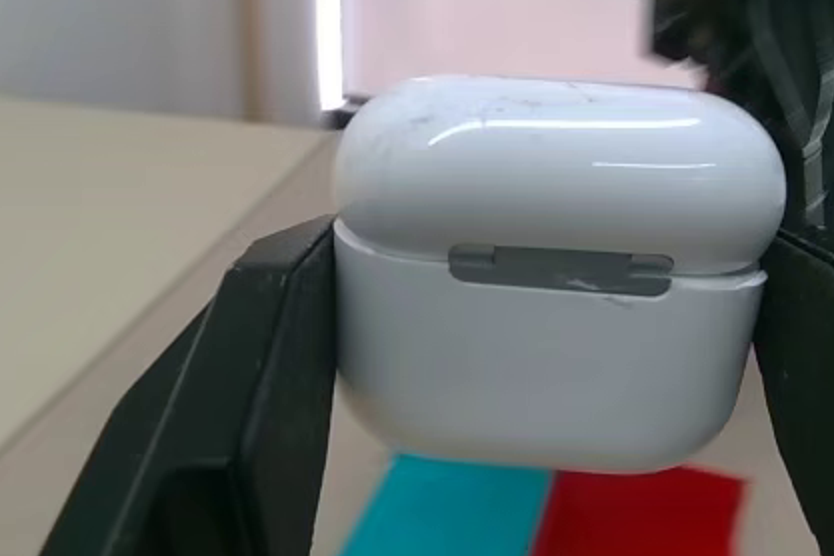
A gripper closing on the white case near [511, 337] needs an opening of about 4.8 cm.
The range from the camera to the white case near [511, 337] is 8.8 cm.
